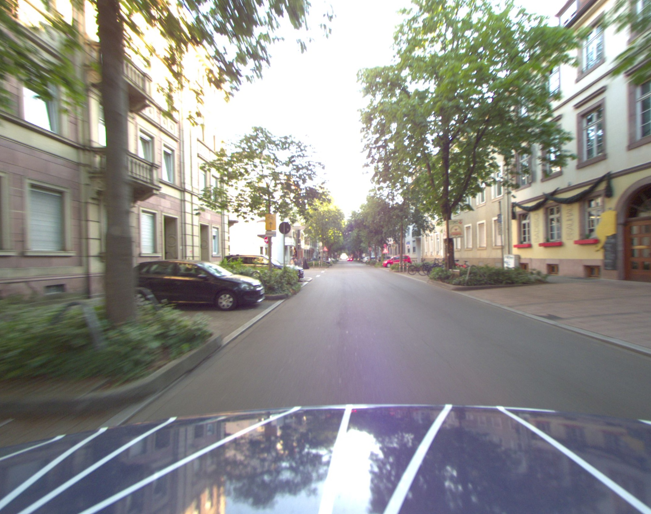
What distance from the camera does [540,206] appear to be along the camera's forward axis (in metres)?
15.2

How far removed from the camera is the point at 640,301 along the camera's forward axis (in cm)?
750

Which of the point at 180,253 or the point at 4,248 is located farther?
the point at 180,253

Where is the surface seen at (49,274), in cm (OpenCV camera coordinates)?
(-804, 52, 937)

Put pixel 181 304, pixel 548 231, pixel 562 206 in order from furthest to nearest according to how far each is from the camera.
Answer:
pixel 548 231 > pixel 562 206 > pixel 181 304

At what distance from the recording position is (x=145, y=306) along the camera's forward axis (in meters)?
4.97

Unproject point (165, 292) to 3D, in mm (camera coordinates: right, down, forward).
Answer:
(-4356, 972, 8515)

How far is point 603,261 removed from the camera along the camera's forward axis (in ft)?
37.8

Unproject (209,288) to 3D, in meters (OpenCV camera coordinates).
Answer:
(-3.20, 0.89, 8.53)

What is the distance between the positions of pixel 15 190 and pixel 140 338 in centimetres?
748

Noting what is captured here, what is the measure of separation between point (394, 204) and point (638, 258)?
53.1ft

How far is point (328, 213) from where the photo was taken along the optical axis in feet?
140

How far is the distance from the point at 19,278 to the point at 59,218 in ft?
7.26

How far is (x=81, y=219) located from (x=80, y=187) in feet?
3.50

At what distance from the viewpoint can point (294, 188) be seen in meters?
12.6

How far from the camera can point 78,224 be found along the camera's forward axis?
34.0 ft

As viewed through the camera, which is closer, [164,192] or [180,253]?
[164,192]

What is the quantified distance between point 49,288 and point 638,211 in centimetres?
2021

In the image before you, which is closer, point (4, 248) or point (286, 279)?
point (4, 248)

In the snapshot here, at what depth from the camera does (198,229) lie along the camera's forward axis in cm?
1840

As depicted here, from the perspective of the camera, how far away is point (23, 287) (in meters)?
8.60

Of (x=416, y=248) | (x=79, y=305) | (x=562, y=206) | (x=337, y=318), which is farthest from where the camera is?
(x=416, y=248)

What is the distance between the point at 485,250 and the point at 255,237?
2680 cm
